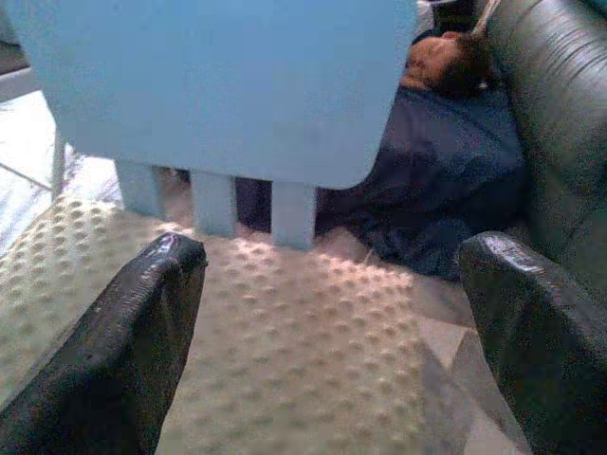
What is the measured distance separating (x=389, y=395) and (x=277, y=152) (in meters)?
0.222

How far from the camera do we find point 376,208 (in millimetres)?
884

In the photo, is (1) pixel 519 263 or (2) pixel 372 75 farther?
(2) pixel 372 75

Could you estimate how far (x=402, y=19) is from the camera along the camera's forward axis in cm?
27.6

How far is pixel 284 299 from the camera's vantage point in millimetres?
324

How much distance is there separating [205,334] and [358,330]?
121mm

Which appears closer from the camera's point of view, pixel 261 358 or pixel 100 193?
pixel 261 358

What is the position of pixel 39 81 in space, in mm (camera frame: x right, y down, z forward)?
(-251, -136, 364)

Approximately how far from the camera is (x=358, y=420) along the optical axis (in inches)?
10.11

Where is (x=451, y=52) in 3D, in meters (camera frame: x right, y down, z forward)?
(0.349, -0.405, 0.907)

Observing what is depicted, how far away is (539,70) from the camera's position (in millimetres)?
804

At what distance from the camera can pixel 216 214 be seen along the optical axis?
0.408 meters

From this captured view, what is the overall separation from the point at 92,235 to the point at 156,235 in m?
0.060

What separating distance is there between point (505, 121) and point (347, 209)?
0.405m

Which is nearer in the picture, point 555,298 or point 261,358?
point 555,298

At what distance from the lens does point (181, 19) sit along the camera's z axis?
30.8cm

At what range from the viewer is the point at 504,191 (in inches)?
32.02

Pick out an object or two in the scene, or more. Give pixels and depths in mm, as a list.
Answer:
- pillow [284,352]: 287 mm
